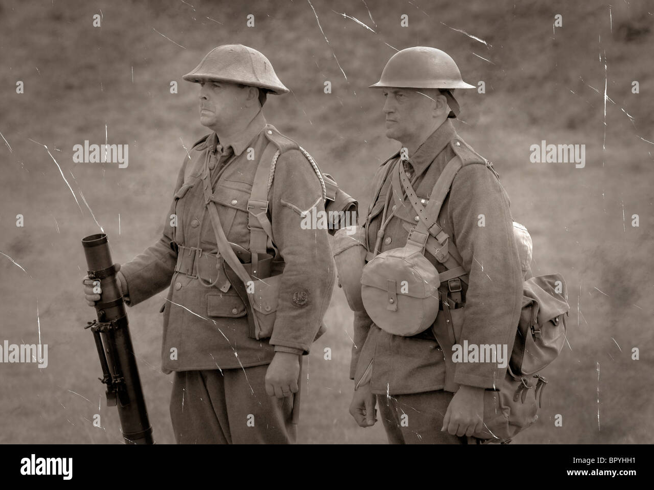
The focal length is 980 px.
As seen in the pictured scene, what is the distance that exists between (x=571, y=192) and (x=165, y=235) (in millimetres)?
2801

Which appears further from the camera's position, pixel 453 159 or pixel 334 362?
pixel 334 362

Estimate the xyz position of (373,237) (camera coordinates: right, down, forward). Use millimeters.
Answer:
(184, -31, 3863)

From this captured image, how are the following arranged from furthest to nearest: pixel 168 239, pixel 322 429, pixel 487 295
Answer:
pixel 322 429 → pixel 168 239 → pixel 487 295

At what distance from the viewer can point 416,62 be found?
3.67 meters

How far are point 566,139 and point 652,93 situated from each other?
1.92ft

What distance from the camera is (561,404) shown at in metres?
5.78

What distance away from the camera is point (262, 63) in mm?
4039

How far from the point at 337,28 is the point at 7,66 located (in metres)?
2.09

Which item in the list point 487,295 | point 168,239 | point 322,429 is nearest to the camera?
point 487,295

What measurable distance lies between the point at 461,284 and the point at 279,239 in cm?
77

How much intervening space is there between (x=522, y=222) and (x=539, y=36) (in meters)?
1.13

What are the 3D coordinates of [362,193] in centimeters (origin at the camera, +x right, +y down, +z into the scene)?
(22, -32, 603)

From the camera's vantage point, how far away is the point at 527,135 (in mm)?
5983

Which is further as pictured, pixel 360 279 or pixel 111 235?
pixel 111 235

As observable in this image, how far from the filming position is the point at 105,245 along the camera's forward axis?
4.06 m

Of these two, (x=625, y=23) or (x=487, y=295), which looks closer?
(x=487, y=295)

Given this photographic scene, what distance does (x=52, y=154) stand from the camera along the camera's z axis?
6.17m

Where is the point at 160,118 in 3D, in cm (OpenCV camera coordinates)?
(-105, -80, 620)

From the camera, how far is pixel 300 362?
157 inches

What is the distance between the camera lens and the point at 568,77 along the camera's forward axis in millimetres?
5955

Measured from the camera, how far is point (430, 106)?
3.70 m

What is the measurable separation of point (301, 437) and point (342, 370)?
481 millimetres
